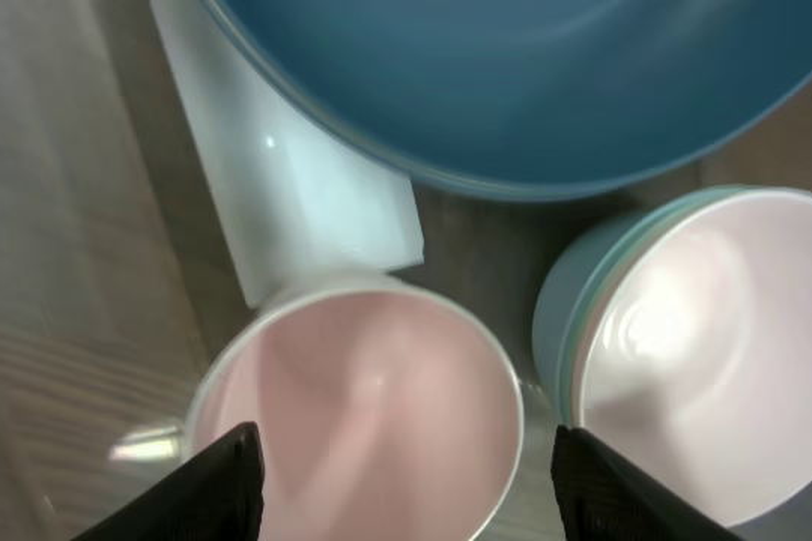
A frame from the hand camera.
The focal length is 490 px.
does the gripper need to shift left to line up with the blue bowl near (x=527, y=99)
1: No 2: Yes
1

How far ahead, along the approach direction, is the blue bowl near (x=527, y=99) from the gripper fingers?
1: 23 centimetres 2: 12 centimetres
2

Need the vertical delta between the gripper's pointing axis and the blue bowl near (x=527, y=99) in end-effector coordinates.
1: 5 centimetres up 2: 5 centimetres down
1

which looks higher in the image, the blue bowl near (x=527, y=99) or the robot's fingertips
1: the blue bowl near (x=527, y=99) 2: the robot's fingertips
1

